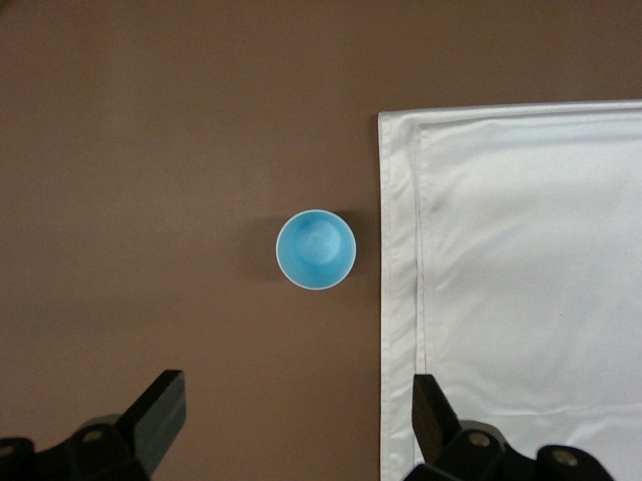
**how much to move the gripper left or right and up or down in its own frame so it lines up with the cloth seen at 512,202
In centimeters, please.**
22.5 centimeters right / 8.6 centimeters up.

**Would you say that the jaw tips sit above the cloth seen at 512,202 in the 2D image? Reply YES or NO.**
NO.

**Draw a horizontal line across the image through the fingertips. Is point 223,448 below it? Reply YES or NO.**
YES.

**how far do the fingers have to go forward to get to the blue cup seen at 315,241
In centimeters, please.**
~29.0 centimeters.

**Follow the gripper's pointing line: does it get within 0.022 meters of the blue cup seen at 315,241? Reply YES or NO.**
NO.

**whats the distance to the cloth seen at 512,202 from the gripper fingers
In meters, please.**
~0.376 meters.

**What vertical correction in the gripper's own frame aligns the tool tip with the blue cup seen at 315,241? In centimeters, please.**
4.1 centimeters up.

